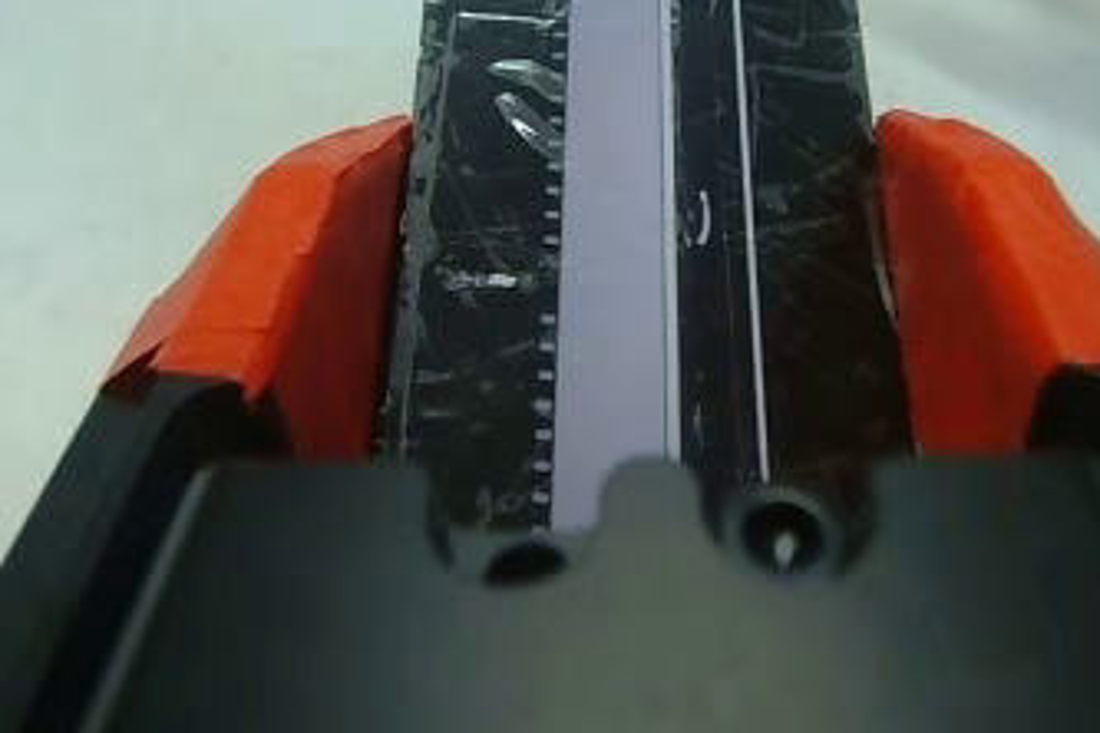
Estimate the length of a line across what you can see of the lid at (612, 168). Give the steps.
True size ≈ 5.5 cm
Edges: (411, 168), (873, 168)
Apparent size = 873 - 411 = 462 px
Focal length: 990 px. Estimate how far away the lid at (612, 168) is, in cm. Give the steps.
Distance from the camera = focal length * true size / apparent size = 990 * 5.5 / 462 = 11.8 cm
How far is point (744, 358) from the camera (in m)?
0.107
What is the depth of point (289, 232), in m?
0.092
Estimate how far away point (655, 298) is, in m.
0.109
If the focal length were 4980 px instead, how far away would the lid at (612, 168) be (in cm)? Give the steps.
Distance from the camera = focal length * true size / apparent size = 4980 * 5.5 / 462 = 59.3 cm
